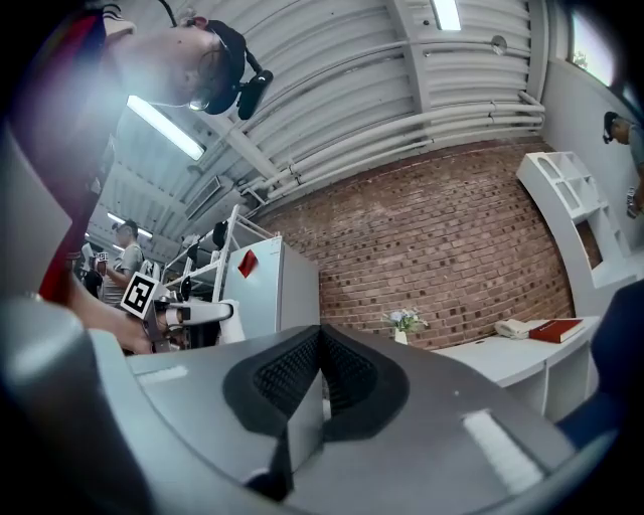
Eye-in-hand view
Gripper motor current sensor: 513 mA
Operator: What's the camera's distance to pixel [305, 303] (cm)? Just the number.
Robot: 100.8
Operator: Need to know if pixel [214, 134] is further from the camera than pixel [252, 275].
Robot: yes
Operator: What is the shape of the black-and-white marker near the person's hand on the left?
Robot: Square
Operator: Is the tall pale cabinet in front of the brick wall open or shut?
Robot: The tall pale cabinet appears to be shut.
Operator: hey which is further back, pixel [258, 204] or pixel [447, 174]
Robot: pixel [258, 204]
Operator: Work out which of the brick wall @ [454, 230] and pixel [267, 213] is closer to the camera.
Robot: brick wall @ [454, 230]
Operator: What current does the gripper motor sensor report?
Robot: 513 mA
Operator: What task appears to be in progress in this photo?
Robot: A person wearing head-mounted equipment appears to be operating hand-held grippers, possibly to record a demonstration.
